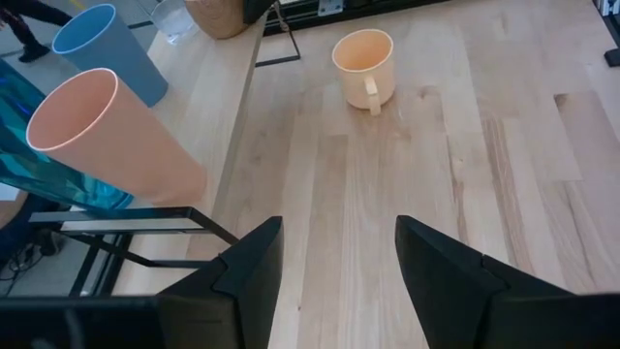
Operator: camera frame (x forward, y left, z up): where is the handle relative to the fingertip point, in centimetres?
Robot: (31.5, -6.7, 15.0)
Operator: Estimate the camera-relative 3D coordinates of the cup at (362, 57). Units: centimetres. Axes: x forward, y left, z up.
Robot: (48.7, -7.8, 18.7)
